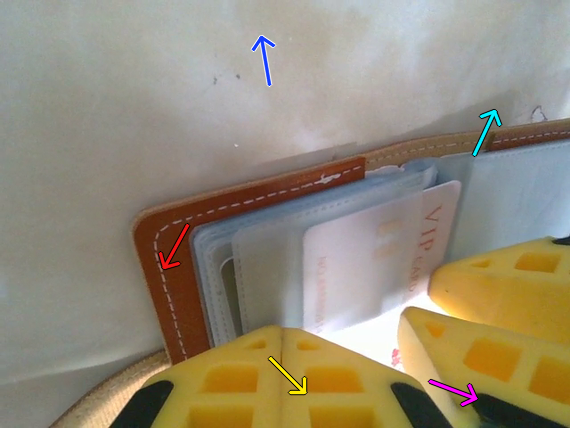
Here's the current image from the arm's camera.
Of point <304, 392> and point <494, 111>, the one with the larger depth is point <494, 111>.
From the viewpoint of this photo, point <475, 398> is 7 cm away.
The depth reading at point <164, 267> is 7 cm.
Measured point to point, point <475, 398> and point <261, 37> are 8 cm apart.
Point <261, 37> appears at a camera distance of 7 cm.
